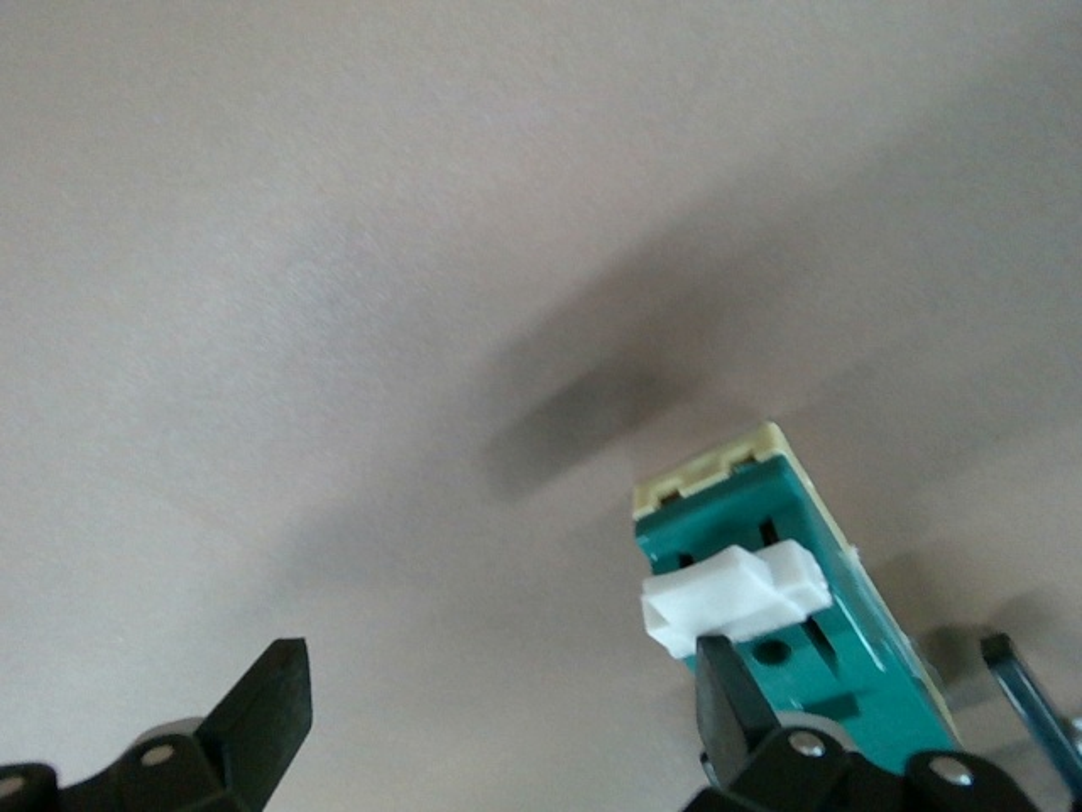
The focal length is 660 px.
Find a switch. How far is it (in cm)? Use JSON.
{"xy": [829, 662], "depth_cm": 15.0}
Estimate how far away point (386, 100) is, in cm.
15.2
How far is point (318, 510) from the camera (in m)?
0.211
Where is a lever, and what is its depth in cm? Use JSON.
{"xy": [736, 596], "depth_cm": 14.2}
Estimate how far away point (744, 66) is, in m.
0.138
